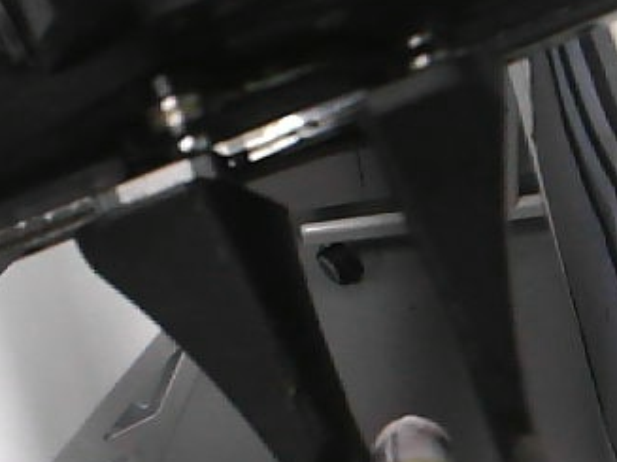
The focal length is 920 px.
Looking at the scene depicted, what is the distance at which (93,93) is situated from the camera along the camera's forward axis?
0.142 m

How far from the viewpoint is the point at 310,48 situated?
142mm

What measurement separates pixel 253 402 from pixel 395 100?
51 millimetres

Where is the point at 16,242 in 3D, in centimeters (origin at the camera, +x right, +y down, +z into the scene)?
(-4.5, 0.2, 15.0)

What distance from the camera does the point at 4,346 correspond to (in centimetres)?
46.7

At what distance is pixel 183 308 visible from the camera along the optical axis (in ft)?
0.470

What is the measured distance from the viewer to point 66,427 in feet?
1.484

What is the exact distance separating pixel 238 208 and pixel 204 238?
1.2 cm

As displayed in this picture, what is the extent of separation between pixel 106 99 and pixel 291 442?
58 millimetres

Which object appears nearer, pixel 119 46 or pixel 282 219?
pixel 119 46

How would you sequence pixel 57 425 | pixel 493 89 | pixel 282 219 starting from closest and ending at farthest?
pixel 493 89, pixel 282 219, pixel 57 425

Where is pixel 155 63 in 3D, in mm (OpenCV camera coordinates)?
(-22, -25, 141)

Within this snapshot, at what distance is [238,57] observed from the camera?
143 millimetres

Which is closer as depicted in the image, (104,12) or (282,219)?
(104,12)

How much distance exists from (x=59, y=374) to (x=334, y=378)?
0.325m

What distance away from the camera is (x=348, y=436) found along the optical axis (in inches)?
5.88

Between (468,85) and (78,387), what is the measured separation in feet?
1.178

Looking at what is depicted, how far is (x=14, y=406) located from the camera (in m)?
0.460

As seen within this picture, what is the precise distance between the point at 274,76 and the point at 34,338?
0.350 meters

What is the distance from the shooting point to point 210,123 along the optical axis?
14.6cm

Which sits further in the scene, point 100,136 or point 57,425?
point 57,425

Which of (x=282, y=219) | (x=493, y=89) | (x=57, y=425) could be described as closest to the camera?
(x=493, y=89)

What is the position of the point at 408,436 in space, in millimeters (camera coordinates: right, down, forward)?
(14, 28, 125)
